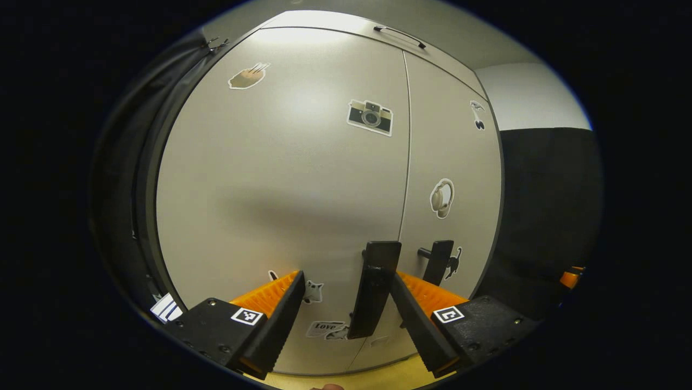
How far does the spot at pixel (344, 149) lie from the point of view of this shot? Answer in a sentence. -> In this image, the depth of the spot at pixel (344, 149) is roughly 151 mm.
Tell me the distance from the viewpoint to the spot at pixel (256, 162). Answer in a sentence. -> The spot at pixel (256, 162) lies at roughly 131 mm from the camera.
Please report the distance between the lens and the spot at pixel (242, 132). Answer in a sentence. -> From the lens, the spot at pixel (242, 132) is about 126 mm away.
Give the 3D distance separating the spot at pixel (206, 150) and the spot at pixel (270, 253). Answer in a sentence. -> A straight line from the spot at pixel (206, 150) to the spot at pixel (270, 253) would be 124 mm long.
